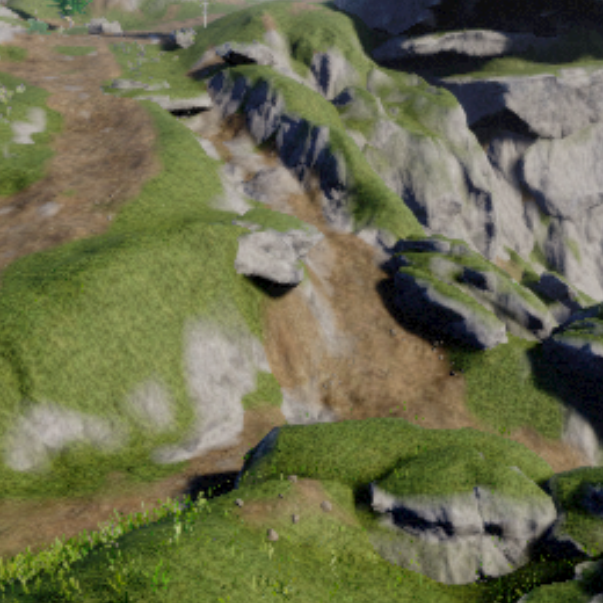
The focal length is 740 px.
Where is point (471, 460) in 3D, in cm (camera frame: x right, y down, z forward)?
(513, 477, 2233)

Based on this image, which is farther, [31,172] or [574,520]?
[31,172]

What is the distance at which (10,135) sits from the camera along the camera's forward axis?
44410 mm

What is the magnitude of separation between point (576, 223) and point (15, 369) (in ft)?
172

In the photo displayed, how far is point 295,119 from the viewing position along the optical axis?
166 ft

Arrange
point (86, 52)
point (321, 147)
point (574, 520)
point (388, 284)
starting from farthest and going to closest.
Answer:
point (86, 52)
point (321, 147)
point (388, 284)
point (574, 520)

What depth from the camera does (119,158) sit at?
42.1 meters

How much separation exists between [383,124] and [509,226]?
15233 millimetres

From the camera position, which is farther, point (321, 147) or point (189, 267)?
point (321, 147)

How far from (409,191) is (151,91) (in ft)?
66.4

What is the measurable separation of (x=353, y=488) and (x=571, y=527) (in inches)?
244

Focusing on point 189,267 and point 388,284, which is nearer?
point 189,267

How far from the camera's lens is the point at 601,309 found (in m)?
34.9

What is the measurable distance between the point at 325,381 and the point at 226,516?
50.2ft

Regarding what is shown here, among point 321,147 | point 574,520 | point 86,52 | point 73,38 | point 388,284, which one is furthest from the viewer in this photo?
point 73,38

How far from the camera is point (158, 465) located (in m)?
26.9

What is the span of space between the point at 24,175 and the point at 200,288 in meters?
15.1

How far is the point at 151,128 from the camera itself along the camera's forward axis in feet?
150

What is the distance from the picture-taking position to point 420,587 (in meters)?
20.0

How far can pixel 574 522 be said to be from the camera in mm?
20597

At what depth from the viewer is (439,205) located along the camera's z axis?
55.4 m

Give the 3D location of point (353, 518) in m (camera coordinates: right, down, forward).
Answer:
(1.50, 6.22, 21.39)

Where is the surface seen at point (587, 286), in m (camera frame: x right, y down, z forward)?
(24.71, -1.34, 63.68)
